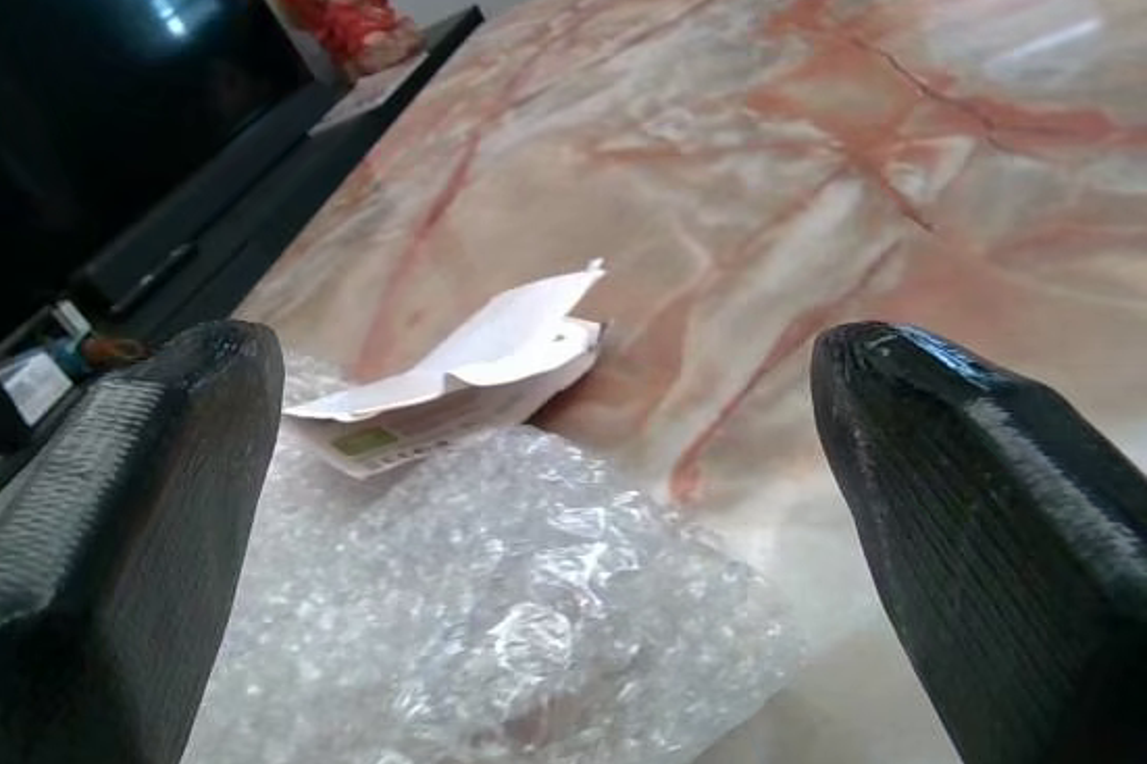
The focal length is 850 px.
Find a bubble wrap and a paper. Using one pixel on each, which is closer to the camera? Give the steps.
Bubble wrap: at (492, 610), depth ≈ 17.4 cm
Paper: at (519, 350), depth ≈ 27.1 cm
Compare the depths: 17.4 < 27.1
Closer: bubble wrap
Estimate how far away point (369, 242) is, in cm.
53.2
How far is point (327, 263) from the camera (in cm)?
54.2
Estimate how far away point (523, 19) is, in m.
0.85
